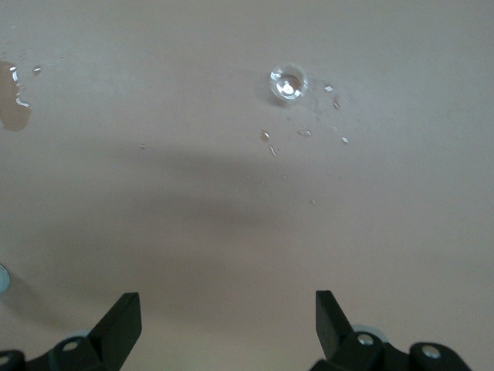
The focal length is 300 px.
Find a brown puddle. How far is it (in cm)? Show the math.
Location: (12, 108)
Edge pixels: (15, 67), (15, 130)
Size in pixels = 130 - 67 = 63 px
Physical size ≈ 11.3 cm
Depth = focal length · physical size / size in pixels = 300 · 11.3 / 63 = 53.8 cm
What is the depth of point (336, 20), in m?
0.445
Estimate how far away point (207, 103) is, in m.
0.496
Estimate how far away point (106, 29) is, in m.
0.496
